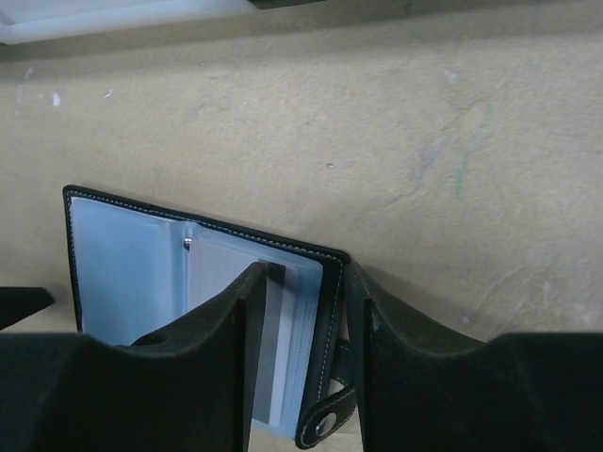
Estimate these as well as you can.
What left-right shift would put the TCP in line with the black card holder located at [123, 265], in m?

Roughly 0.094 m to the left for the black card holder located at [123, 265].

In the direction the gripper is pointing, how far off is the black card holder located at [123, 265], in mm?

24 mm forward.

